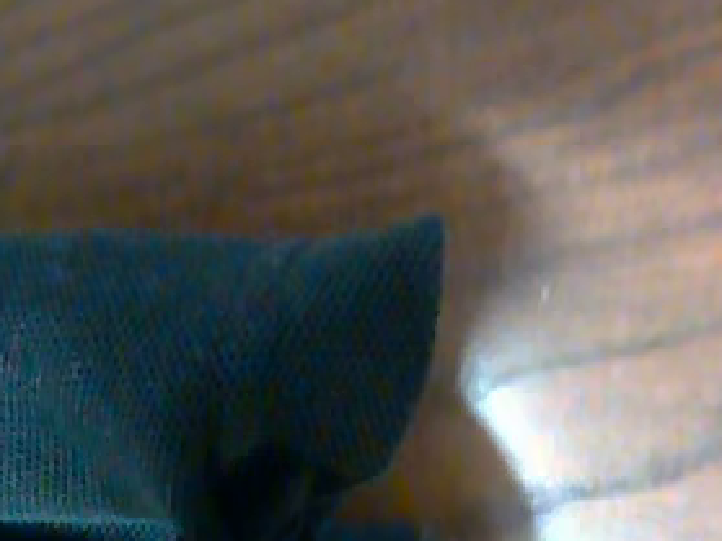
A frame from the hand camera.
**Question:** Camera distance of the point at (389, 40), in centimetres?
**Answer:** The camera is 14.2 cm from the point at (389, 40).

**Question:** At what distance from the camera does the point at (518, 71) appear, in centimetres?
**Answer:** 14.0 cm from the camera.

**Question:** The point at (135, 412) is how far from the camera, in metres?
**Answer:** 0.094 m from the camera.

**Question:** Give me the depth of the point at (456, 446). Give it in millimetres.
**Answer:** Estimated at 160 mm.

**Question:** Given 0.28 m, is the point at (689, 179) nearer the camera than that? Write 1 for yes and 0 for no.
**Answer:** 1

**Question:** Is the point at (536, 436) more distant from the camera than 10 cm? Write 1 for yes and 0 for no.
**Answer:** 1

